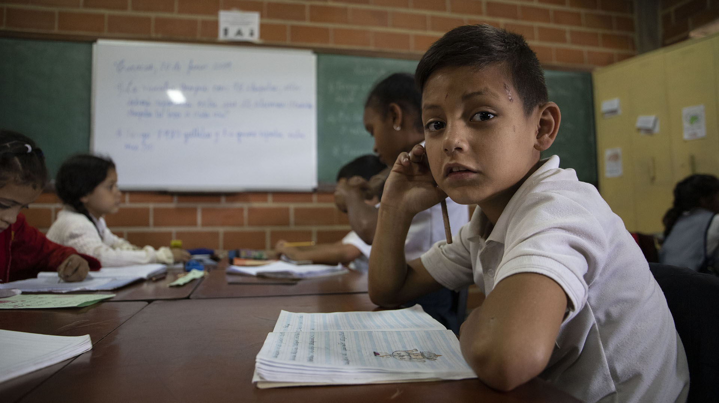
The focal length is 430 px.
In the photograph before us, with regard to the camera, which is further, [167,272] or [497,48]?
[167,272]

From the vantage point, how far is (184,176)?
255 cm

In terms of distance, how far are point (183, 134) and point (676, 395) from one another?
256 cm

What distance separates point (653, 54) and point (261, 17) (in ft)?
8.19

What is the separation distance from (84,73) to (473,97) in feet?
8.46

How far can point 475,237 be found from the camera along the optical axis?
846 mm

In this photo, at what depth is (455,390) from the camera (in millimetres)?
439

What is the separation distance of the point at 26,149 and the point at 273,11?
5.98 feet

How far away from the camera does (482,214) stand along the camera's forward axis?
0.85 meters

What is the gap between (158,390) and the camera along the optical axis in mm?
447

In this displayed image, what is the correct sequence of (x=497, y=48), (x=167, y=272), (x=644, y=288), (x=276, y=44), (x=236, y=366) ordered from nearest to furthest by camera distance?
1. (x=236, y=366)
2. (x=644, y=288)
3. (x=497, y=48)
4. (x=167, y=272)
5. (x=276, y=44)

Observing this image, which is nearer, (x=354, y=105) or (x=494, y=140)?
(x=494, y=140)

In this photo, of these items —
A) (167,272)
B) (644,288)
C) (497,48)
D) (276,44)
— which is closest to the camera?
(644,288)

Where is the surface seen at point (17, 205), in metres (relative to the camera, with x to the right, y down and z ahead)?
(-0.98, 0.01, 1.23)

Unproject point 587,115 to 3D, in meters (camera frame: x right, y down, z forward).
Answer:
(1.65, -0.62, 3.11)

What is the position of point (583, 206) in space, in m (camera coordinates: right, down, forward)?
(0.30, 0.01, 0.58)

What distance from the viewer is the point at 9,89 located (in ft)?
7.92

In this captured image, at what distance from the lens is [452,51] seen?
0.73 m

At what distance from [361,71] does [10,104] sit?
2.02 meters

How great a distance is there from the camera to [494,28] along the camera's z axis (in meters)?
0.76

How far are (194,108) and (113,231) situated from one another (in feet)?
2.80

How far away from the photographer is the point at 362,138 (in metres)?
2.76

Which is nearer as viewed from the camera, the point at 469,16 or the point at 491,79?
the point at 491,79
